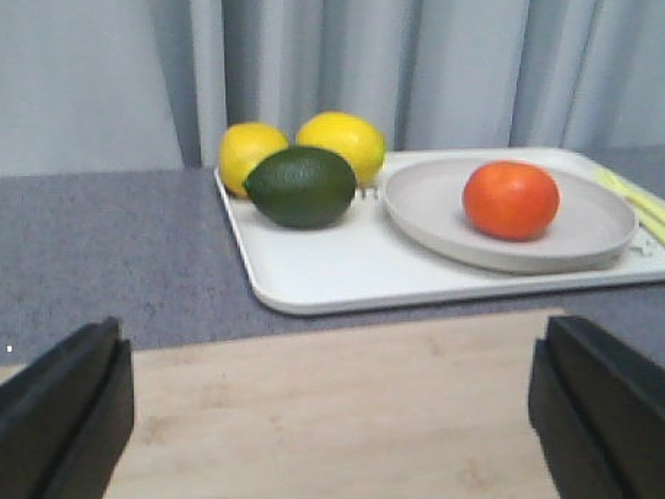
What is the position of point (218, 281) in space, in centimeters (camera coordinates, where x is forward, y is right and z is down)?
(48.6, -7.7, 2.1)

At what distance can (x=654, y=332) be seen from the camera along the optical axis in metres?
0.46

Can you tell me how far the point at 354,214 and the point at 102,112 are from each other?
245 millimetres

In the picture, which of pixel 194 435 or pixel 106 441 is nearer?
pixel 106 441

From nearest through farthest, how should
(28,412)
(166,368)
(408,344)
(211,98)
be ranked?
1. (28,412)
2. (166,368)
3. (408,344)
4. (211,98)

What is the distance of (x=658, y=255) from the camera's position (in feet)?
1.82

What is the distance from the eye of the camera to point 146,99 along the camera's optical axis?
2.091 ft

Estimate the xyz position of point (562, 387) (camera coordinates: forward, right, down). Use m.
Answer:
(0.104, 0.033, 0.020)

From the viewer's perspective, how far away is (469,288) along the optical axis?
46.9 centimetres

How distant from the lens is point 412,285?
489 mm

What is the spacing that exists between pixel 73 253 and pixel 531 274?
1.074 feet

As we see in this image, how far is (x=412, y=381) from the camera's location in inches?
14.75

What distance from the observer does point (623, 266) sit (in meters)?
0.53

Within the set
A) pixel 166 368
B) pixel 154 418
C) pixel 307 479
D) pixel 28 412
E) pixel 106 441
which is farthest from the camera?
pixel 166 368

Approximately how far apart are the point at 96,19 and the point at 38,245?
20.5cm

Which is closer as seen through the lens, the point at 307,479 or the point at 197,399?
the point at 307,479

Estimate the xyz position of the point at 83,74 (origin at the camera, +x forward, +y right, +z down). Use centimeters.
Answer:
(61.3, -21.6, -15.2)

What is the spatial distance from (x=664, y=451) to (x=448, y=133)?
27.59 inches

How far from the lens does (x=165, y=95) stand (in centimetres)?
64.9

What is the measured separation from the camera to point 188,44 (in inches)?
25.44

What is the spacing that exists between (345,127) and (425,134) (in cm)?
17.8

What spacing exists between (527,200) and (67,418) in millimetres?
471
